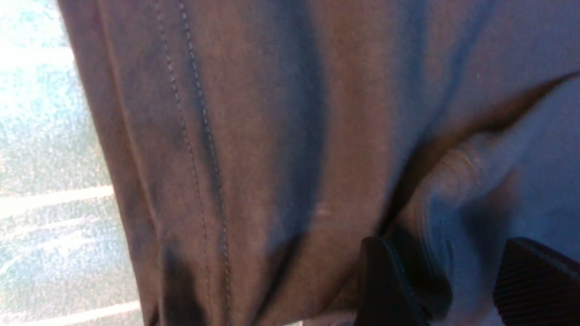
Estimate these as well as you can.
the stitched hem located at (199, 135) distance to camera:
12 centimeters.
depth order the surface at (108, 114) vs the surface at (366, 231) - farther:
The surface at (366, 231).
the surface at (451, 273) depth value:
14 centimeters.
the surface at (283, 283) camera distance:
14 centimeters.
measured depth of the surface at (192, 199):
12 centimeters.
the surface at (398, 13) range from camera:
12 centimeters.
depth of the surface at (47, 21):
10 centimeters.
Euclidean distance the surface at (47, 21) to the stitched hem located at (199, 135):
5 centimeters.
